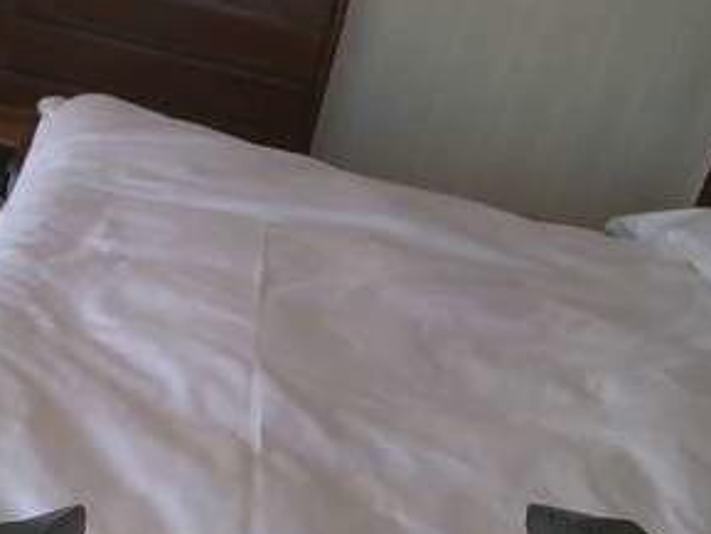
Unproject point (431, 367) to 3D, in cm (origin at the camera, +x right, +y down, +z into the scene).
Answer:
(7.8, 10.6, 102.3)

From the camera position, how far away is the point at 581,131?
12.342 ft

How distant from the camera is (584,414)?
1017 millimetres

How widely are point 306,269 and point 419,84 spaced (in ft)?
8.422

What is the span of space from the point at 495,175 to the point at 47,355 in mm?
3076

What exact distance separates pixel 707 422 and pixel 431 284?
14.10 inches

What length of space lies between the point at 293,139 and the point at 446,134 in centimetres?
76.2

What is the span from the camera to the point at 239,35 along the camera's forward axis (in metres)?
3.035

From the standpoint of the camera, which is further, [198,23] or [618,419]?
[198,23]

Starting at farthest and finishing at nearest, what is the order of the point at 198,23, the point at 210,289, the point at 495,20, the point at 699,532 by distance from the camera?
the point at 495,20 → the point at 198,23 → the point at 210,289 → the point at 699,532

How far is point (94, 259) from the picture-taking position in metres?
1.056

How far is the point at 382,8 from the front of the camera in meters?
3.514

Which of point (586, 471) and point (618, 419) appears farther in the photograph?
point (618, 419)

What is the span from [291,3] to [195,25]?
0.999ft

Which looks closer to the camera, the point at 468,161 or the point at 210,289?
the point at 210,289

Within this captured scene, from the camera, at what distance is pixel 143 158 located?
4.604 ft

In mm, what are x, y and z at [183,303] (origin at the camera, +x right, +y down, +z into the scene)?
(-179, 39, 997)

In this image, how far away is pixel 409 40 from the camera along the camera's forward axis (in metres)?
3.568

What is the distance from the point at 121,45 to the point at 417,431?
2407 millimetres

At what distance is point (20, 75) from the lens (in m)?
3.009

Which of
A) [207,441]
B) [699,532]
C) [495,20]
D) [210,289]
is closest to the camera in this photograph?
[207,441]

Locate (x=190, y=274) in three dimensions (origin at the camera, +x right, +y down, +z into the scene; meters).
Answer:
(-0.183, 0.008, 1.067)

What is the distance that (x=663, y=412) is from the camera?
1.055 m
